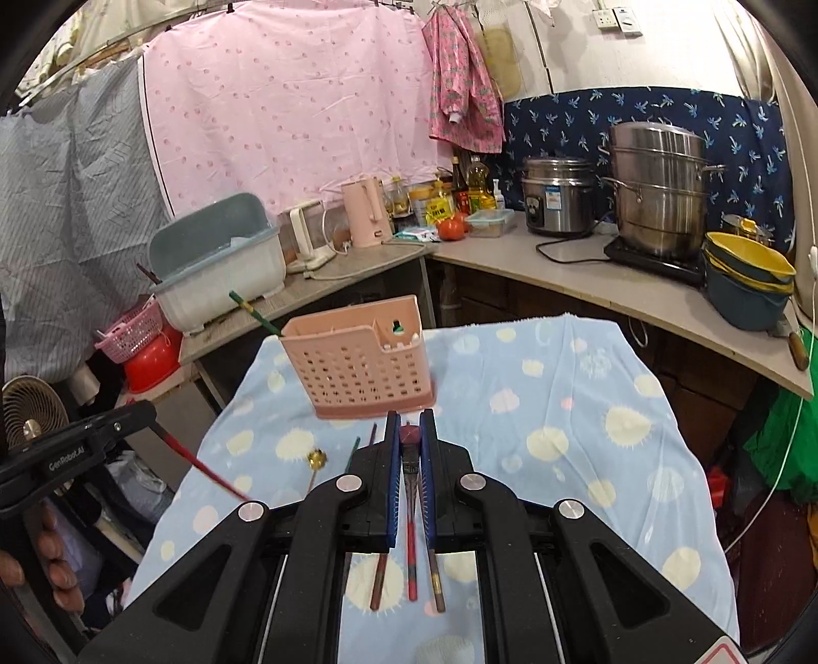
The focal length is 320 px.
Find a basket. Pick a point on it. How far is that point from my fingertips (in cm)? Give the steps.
Where the fingertips would meet: at (414, 431), depth ~ 12.9 cm
Basket: at (359, 360), depth ~ 39.6 cm
Forward = object depth - fingertip depth = 39.6 - 12.9 = 26.7 cm
Right of the fingertips ~ -6.7 cm
Down from the fingertips ~ -1.5 cm
Distance = sqrt(forward**2 + right**2 + down**2) = sqrt(26.7**2 + (-6.7)**2 + (-1.5)**2) = 27.6 cm
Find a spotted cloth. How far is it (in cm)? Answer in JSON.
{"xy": [555, 409], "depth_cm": 37.3}
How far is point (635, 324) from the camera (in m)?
0.532
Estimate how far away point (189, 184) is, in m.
0.749
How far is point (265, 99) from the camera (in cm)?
75.3
